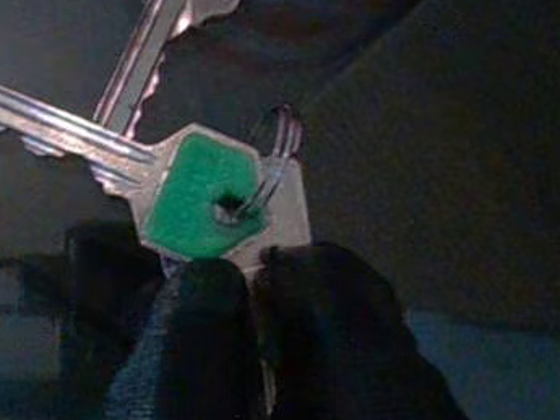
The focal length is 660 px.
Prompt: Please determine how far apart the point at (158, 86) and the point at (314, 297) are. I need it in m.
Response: 0.058

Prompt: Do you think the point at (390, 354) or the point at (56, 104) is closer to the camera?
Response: point at (390, 354)

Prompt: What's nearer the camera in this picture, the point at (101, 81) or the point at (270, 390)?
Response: point at (270, 390)

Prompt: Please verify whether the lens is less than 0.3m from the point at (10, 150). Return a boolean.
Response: True

